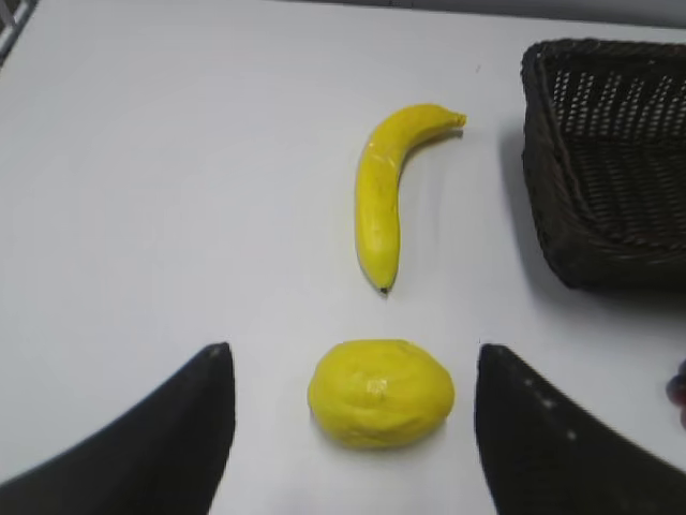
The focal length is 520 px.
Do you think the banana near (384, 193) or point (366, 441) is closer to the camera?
point (366, 441)
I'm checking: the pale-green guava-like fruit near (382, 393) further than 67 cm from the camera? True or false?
False.
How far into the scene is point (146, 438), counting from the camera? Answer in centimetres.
7.9
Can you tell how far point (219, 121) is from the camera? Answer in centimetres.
44.1
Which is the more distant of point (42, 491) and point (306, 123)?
point (306, 123)
